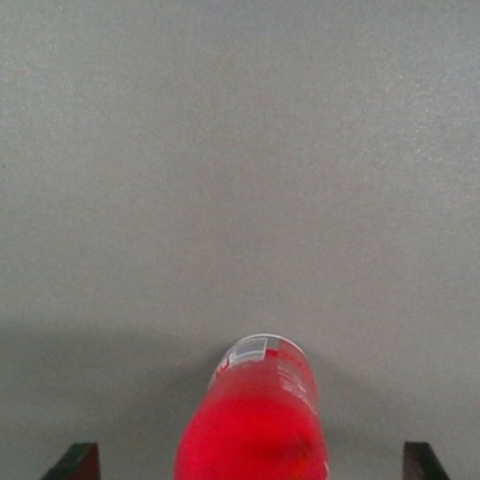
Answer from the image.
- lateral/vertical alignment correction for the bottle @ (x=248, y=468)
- right: 1mm; down: 2mm
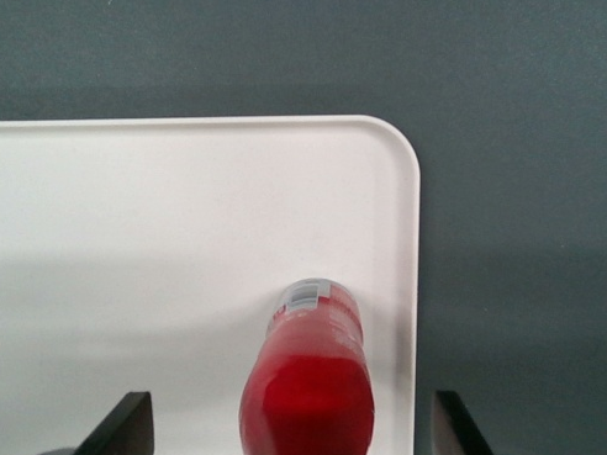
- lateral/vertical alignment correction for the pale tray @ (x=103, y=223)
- left: 118mm; up: 45mm
